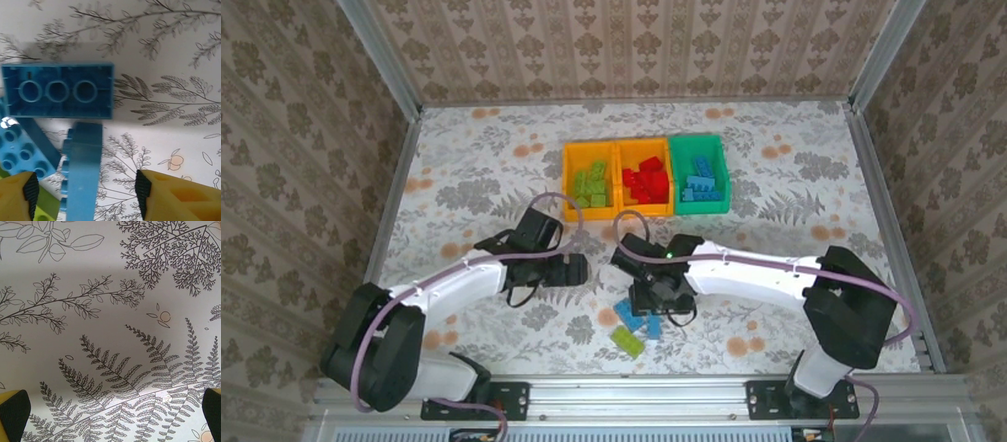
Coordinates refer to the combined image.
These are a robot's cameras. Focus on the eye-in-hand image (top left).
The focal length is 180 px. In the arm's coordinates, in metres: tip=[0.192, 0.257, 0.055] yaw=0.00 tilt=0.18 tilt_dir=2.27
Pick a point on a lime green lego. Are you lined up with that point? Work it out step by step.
Lime green lego: at (44, 207)
Going straight down, the gripper lands at: (89, 163)
Error right in the image ≈ -0.037 m
Error up in the image ≈ -0.054 m
Image right, in the arm's axes = (cos(yaw), sin(yaw)) = (cos(0.00), sin(0.00)) = (1.000, 0.000)
Image up, in the arm's axes = (-sin(yaw), cos(yaw)) = (0.000, 1.000)
Move = error right × image right + error up × image up = -0.037 × (1.000, 0.000) + (-0.054) × (0.000, 1.000) = (-0.037, -0.054) m
Target = tip + move = (0.192, 0.257) + (-0.037, -0.054) = (0.155, 0.203) m
Distance to move = √((-0.037)² + (-0.054)²) = 0.065 m
Lined up (within 0.02 m)? 0.065 ≥ 0.02, so no
